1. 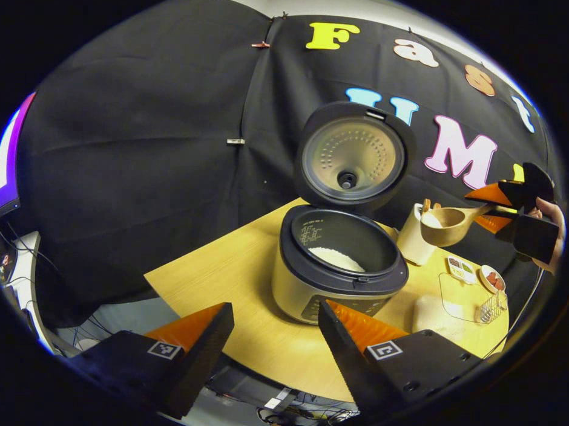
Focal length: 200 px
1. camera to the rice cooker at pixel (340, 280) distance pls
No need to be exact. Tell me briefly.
Roughly 23 cm from the viewpoint.
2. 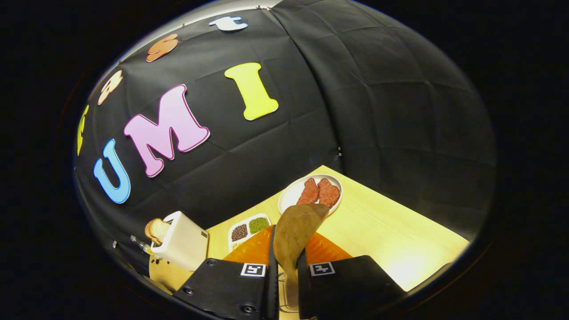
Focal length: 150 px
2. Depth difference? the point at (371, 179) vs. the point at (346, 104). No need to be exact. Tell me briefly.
by 13 cm
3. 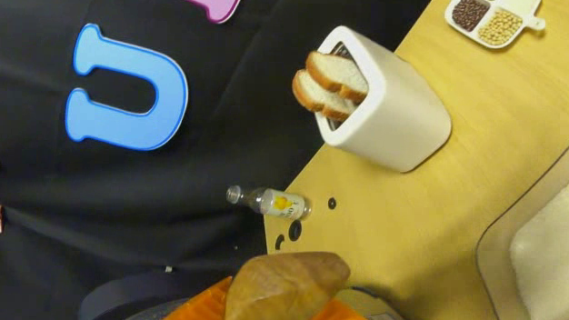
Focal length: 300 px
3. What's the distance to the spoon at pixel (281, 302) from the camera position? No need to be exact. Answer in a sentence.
The spoon at pixel (281, 302) sits about 8 cm away.
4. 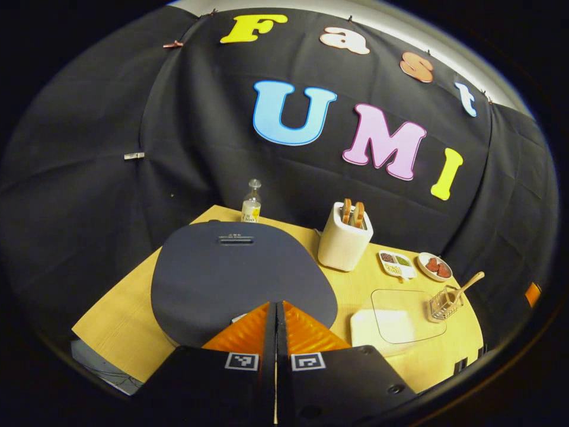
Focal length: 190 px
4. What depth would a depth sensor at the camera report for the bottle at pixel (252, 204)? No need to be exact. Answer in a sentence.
Its depth is about 64 cm.
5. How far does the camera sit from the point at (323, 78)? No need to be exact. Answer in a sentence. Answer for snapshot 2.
It's 61 cm away.
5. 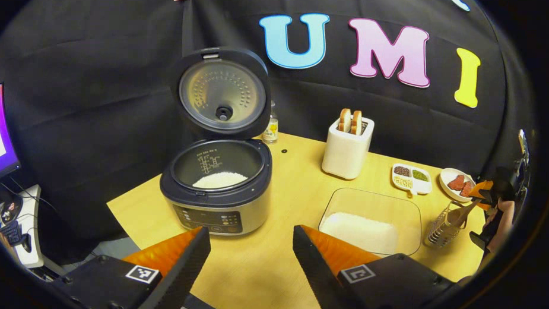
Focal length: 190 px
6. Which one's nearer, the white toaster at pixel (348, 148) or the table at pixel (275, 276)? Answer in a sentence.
The table is closer to the camera.
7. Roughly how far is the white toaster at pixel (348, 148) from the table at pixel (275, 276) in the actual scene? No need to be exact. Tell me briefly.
~41 cm
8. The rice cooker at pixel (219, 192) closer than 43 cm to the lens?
Yep.
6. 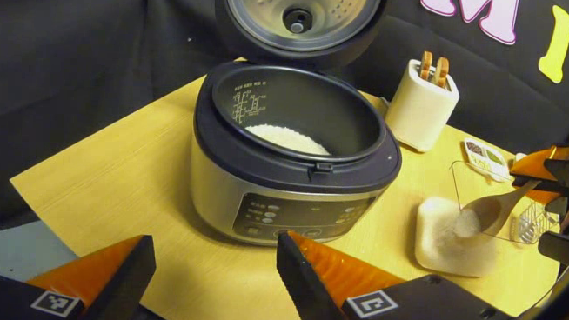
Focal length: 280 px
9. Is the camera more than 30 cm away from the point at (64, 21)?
Yep.
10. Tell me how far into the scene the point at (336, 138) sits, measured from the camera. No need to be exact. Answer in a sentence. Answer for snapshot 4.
It's 65 cm away.
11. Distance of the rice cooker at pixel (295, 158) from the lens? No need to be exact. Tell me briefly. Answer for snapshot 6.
24 cm, roughly.
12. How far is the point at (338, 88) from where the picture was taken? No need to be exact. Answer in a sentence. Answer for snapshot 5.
I'd say 71 cm.
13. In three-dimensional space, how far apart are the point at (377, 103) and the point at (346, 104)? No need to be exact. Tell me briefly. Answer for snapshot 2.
~17 cm
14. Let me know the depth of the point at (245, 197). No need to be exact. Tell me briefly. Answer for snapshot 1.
Close to 107 cm.
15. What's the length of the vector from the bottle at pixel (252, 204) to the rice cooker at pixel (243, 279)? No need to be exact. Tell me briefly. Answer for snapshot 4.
Roughly 45 cm.
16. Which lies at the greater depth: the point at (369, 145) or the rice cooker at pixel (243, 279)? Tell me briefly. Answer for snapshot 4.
The point at (369, 145), by depth.
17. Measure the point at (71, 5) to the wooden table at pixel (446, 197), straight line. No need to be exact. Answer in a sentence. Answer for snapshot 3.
That's roughly 85 cm.
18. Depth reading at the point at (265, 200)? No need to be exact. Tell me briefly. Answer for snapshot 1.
Depth: 105 cm.
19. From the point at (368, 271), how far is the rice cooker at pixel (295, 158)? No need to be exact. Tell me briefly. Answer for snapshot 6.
Just about 14 cm.
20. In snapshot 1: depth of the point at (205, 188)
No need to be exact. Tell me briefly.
88 cm, roughly.
